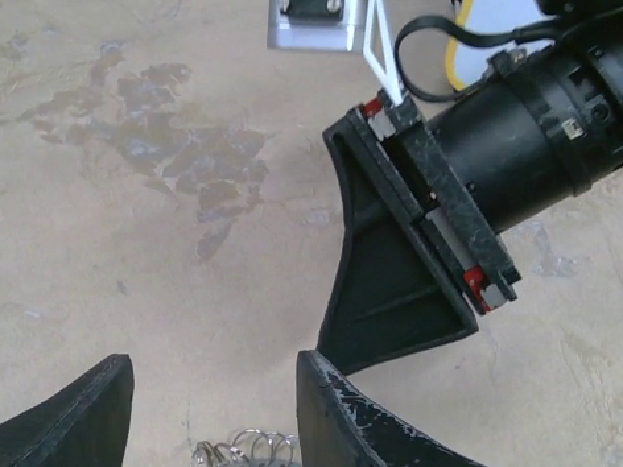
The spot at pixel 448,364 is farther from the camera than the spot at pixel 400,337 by 4.4 inches.
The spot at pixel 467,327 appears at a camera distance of 9.1 inches.
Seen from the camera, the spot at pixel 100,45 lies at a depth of 16.9 inches.
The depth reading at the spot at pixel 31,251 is 12.9 inches.
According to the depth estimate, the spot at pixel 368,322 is 9.9 inches from the camera.
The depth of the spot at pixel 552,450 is 13.7 inches.
